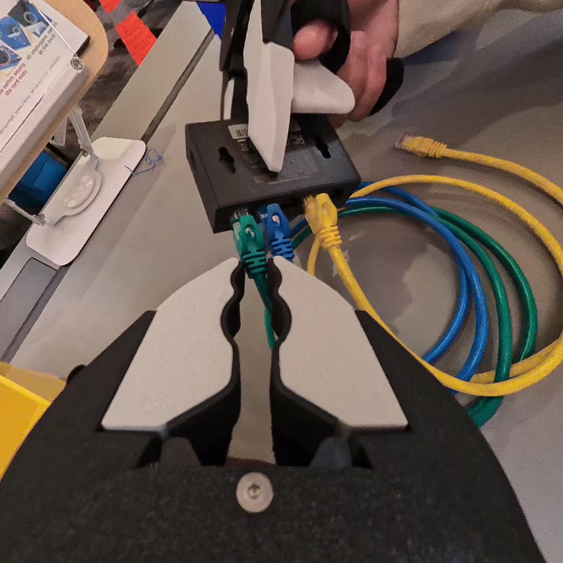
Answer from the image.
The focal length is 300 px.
the switch near x=269, y=173 vs the spot at pixel x=467, y=280 farther: spot at pixel x=467, y=280
nearer item, the spot at pixel x=175, y=124 vs the spot at pixel x=437, y=481: spot at pixel x=437, y=481
camera distance difference the spot at pixel x=148, y=178 vs the spot at pixel x=182, y=433 (cm): 35
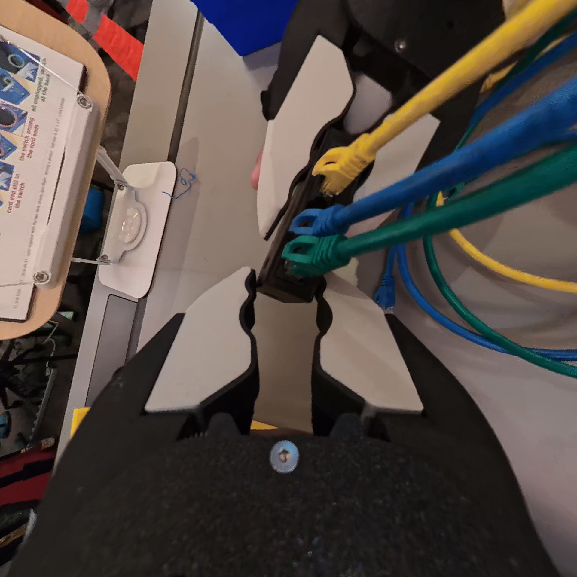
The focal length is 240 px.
the black switch near x=287, y=289 vs the green plug near x=312, y=254 farther: black switch
nearer item, the wooden instruction board near x=46, y=156 vs the white table near x=218, y=109: wooden instruction board
camera distance difference the spot at pixel x=361, y=256 vs the blue plug near x=315, y=220 (cm): 14
